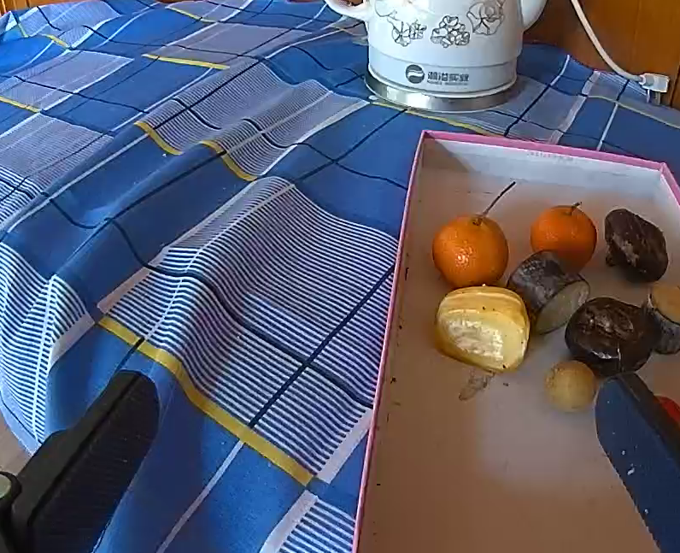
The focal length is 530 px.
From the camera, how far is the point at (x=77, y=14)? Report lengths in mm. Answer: Around 719mm.
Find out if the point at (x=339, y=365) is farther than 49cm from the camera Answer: no
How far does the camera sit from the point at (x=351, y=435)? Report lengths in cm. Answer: Estimated at 23.3cm.
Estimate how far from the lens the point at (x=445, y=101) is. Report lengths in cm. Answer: 45.0cm, roughly.
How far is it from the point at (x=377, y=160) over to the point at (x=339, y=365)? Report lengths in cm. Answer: Looks like 18.9cm.
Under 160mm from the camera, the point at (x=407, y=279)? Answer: no
